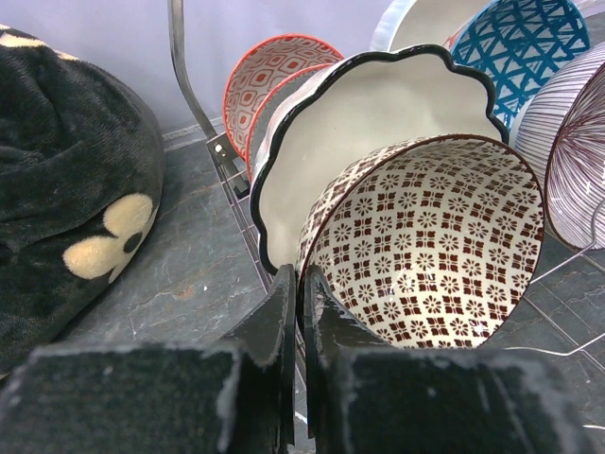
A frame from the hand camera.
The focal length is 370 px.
the spot at (x=69, y=223) depth value: 12.0 inches
depth of the spot at (x=146, y=138): 14.2 inches
the spot at (x=123, y=26) depth from viewpoint: 16.9 inches
excess range of the spot at (x=354, y=232) relative to the spot at (x=287, y=128): 1.2 inches
the spot at (x=194, y=322) observed depth: 12.3 inches
